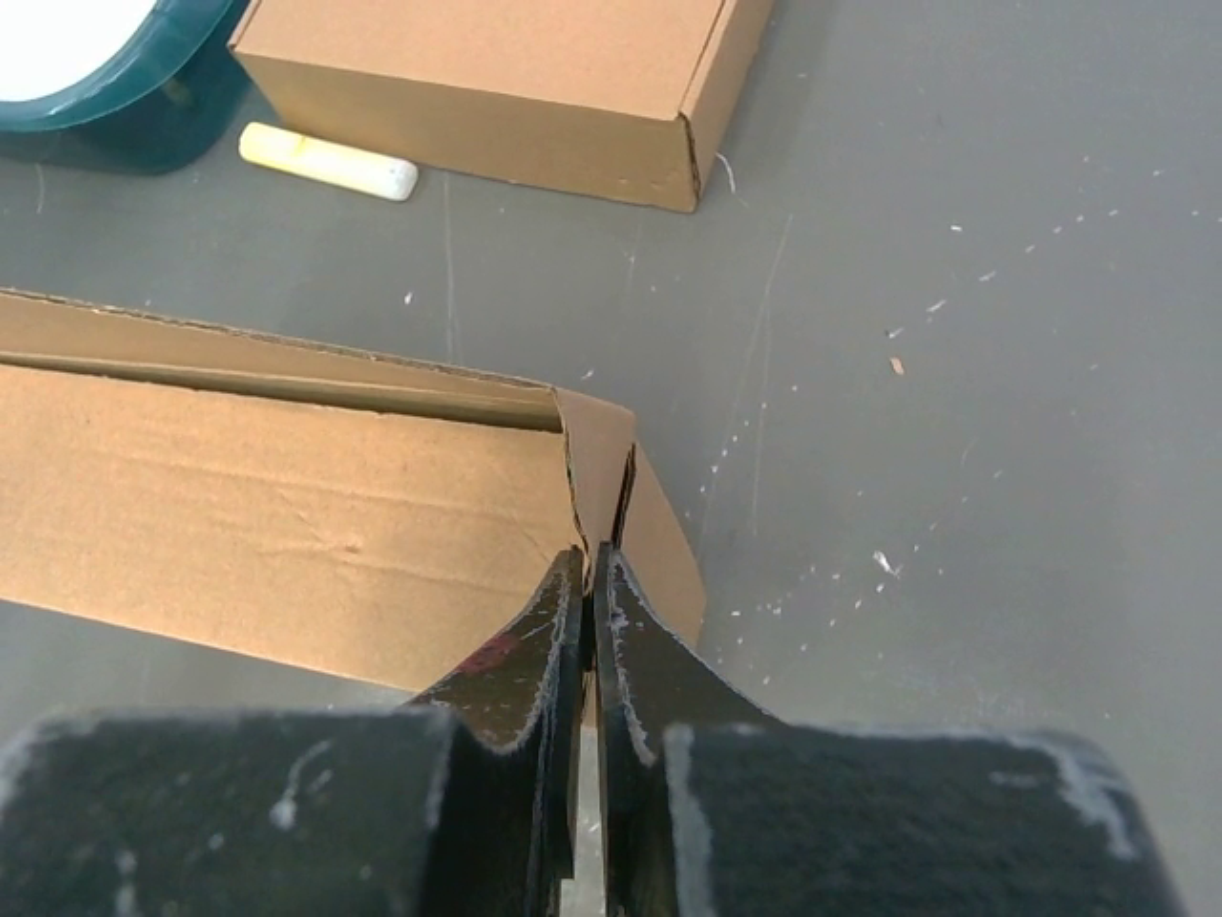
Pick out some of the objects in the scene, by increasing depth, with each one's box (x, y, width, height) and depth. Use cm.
1. closed cardboard box: [231, 0, 540, 210]; 33.6 cm
2. teal plastic container: [0, 0, 248, 174]; 41.3 cm
3. yellow white tube: [239, 122, 179, 79]; 41.4 cm

